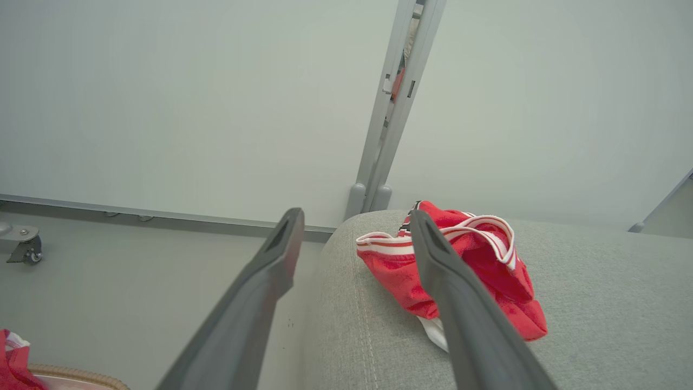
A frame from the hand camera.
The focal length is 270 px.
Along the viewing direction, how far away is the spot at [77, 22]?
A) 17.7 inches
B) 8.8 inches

A

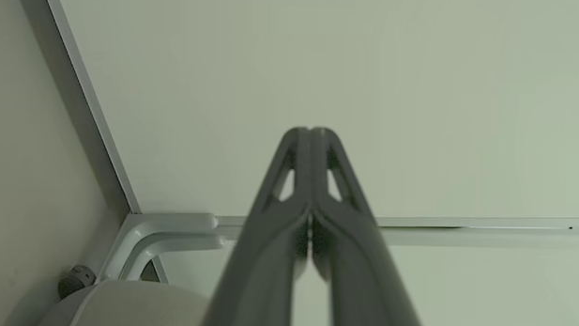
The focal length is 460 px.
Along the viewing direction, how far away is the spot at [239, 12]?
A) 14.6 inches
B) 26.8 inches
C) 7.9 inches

B

